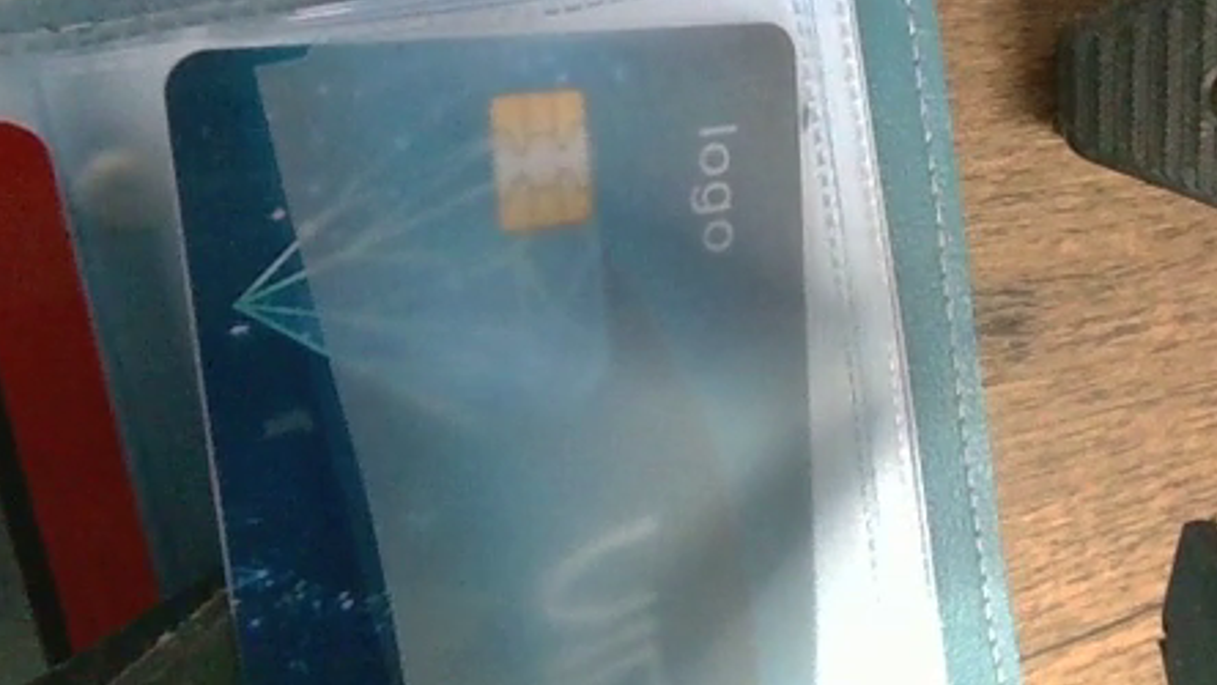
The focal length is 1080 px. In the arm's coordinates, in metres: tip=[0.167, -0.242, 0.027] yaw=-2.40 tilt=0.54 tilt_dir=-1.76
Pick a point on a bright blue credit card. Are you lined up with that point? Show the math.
Bright blue credit card: at (494, 267)
Going straight down, the gripper lands at: (732, 578)
Error right in the image ≈ -0.021 m
Error up in the image ≈ 0.032 m
Image right, in the arm's axes = (cos(yaw), sin(yaw)) = (cos(-2.40), sin(-2.40)) = (-0.737, -0.675)
Image up, in the arm's axes = (-sin(yaw), cos(yaw)) = (0.675, -0.737)
Move = error right × image right + error up × image up = -0.021 × (-0.737, -0.675) + 0.032 × (0.675, -0.737) = (0.037, -0.009) m
New position = tip + move = (0.167, -0.242) + (0.037, -0.009) = (0.204, -0.251) m
Length of the move = √(0.037² + (-0.009)²) = 0.038 m
Lined up (within 0.02 m)? 0.038 ≥ 0.02, so no
